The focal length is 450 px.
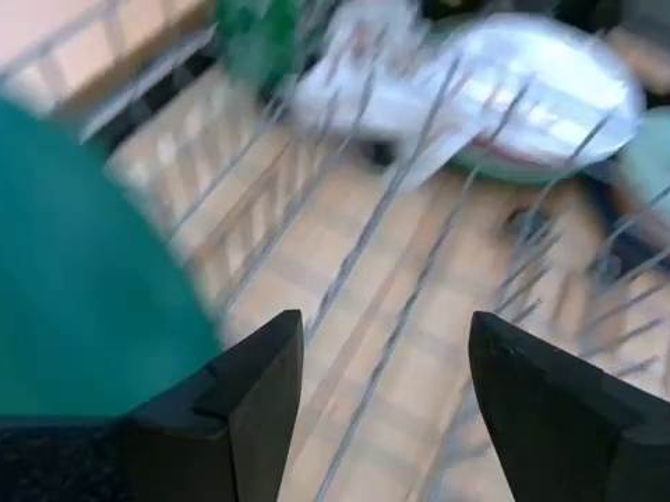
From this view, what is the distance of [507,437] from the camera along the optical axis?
84mm

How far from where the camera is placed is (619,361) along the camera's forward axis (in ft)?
1.346

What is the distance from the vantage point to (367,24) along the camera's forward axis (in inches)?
17.76

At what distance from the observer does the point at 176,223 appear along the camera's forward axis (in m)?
0.420

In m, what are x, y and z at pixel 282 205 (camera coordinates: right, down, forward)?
(-0.052, -0.045, 0.446)

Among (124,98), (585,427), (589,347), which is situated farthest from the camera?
(124,98)

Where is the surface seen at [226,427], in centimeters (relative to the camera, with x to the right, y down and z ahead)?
(-1.4, 2.3, 5.8)

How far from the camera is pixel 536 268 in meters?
0.451

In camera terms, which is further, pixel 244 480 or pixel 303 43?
pixel 303 43

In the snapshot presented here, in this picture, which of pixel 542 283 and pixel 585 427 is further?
pixel 542 283

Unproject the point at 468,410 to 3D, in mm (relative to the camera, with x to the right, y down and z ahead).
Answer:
(110, 132, 371)

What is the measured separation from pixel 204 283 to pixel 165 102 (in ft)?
0.742

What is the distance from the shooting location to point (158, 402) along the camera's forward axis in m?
0.064

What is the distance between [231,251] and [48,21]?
1.244ft

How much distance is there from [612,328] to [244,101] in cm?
44.7

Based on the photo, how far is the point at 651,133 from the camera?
1.643 feet

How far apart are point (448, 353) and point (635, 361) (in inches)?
7.04

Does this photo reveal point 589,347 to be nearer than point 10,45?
Yes

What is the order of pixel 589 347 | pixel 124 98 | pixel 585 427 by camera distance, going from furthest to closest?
1. pixel 124 98
2. pixel 589 347
3. pixel 585 427

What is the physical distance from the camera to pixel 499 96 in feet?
1.491

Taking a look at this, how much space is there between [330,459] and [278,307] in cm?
13.0

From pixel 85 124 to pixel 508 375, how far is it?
49.8cm

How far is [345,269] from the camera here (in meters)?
0.422
